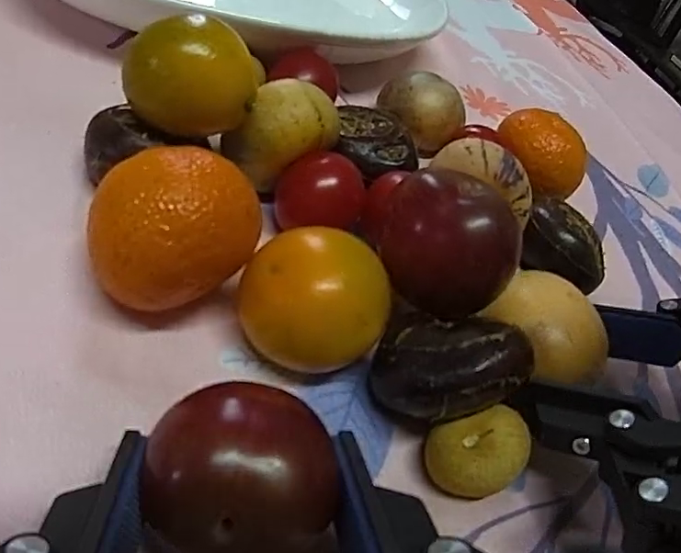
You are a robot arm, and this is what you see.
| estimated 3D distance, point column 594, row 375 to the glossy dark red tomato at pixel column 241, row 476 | 12.1 cm |
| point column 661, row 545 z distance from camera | 10.0 cm |
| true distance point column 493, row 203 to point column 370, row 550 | 9.5 cm |
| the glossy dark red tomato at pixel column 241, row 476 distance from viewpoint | 9.3 cm |
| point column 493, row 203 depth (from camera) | 14.5 cm |
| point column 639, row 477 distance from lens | 11.3 cm |
